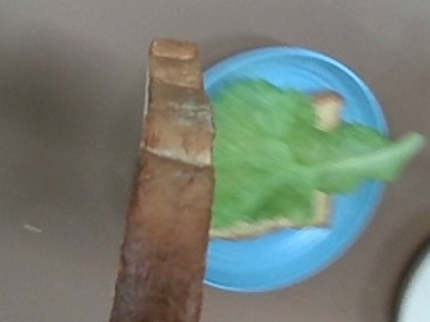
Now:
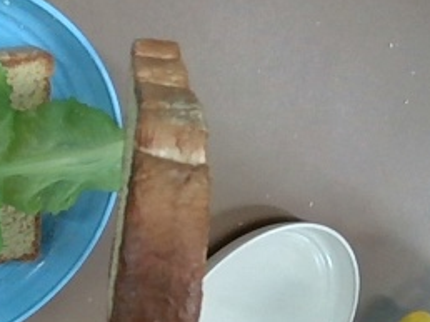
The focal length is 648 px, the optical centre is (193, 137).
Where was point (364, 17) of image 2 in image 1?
out of view
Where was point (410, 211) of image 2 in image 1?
out of view
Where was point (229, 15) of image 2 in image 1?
out of view
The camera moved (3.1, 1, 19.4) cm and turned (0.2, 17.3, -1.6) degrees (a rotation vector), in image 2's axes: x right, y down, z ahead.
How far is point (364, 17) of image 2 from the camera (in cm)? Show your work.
In image 1: out of view, so can't triangulate
Depth by eye ~ 46.6 cm
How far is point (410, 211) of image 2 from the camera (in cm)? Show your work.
In image 1: out of view, so can't triangulate
Depth by eye ~ 59.6 cm
